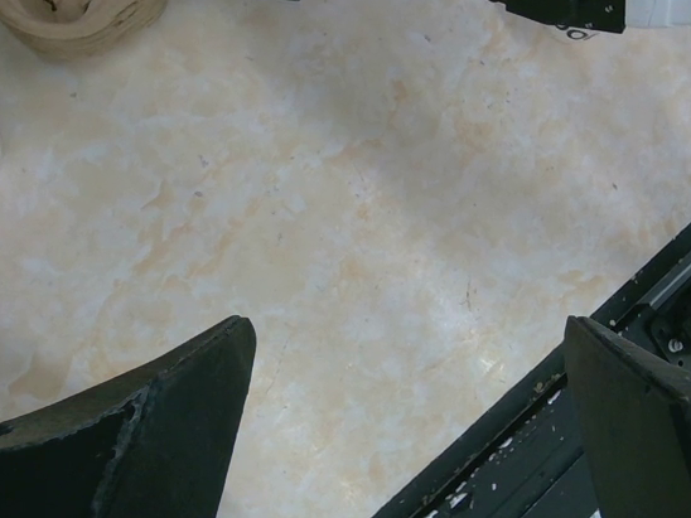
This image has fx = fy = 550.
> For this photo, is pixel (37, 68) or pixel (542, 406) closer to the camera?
pixel (37, 68)
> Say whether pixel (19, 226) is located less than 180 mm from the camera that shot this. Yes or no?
no
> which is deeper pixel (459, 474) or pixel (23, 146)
pixel (459, 474)
